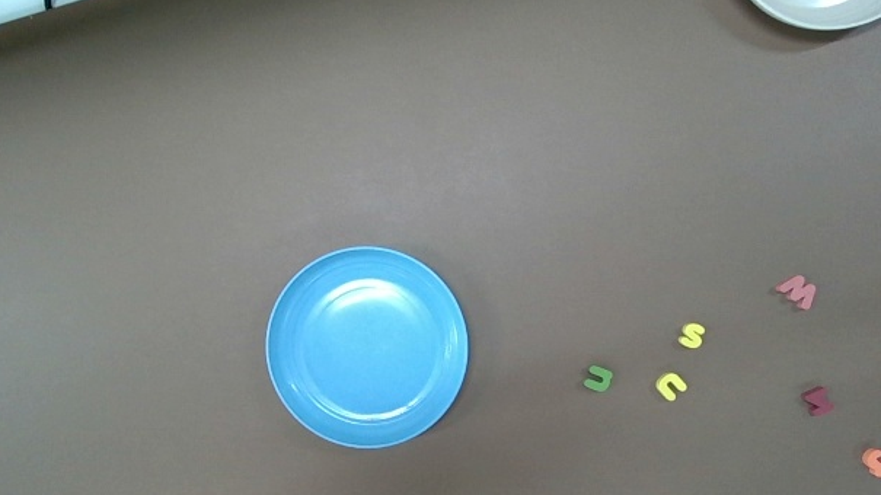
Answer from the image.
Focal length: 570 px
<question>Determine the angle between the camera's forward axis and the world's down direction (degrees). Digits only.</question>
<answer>3</answer>
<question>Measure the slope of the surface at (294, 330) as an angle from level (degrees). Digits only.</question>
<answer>23</answer>
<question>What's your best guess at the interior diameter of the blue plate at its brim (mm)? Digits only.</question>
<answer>186</answer>
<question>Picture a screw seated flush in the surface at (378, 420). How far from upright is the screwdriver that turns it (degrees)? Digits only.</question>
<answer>24</answer>
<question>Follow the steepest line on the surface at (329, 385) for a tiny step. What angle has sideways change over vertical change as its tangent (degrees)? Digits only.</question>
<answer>86</answer>
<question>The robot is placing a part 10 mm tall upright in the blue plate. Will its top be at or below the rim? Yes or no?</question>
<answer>yes</answer>
